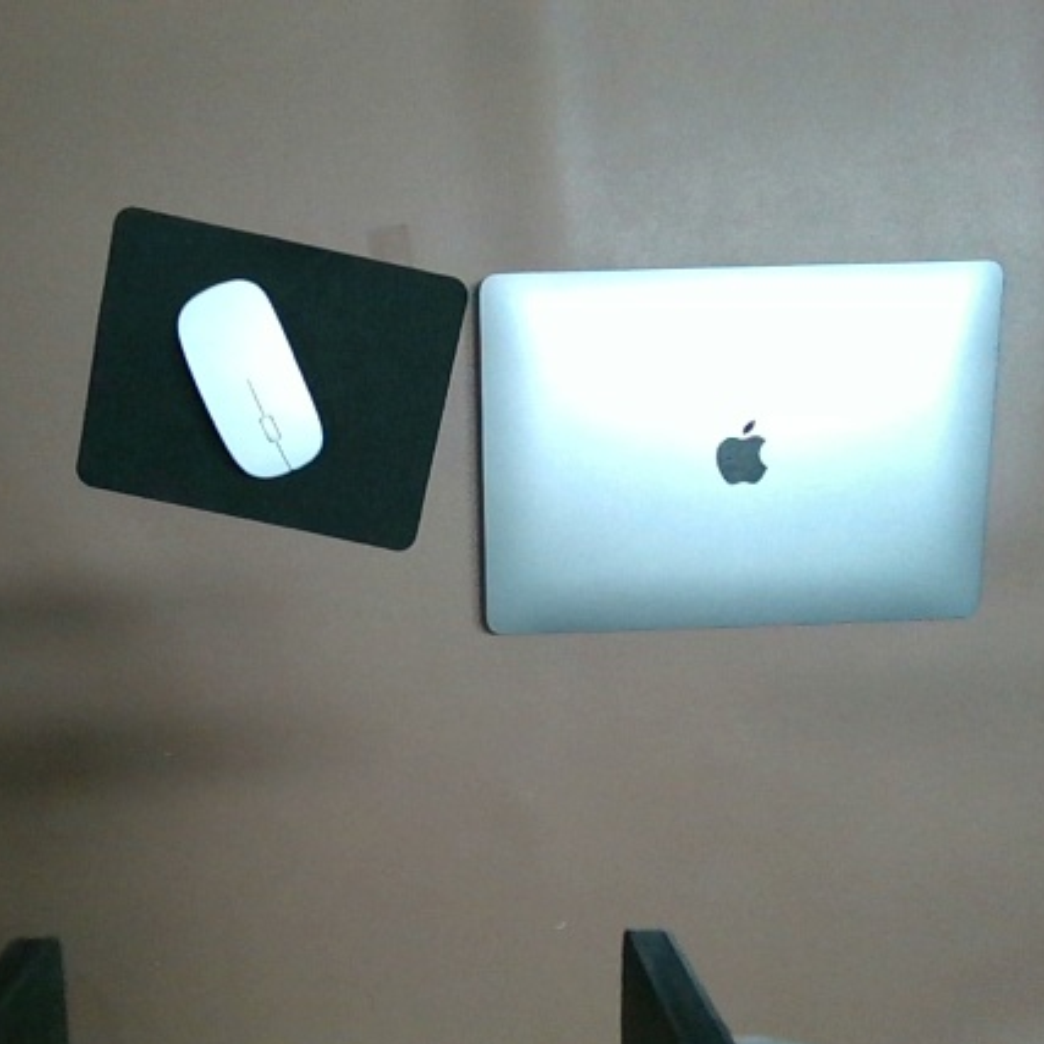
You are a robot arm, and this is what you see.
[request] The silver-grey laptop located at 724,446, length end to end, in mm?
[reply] 300
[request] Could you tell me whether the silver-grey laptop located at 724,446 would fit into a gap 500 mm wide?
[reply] yep
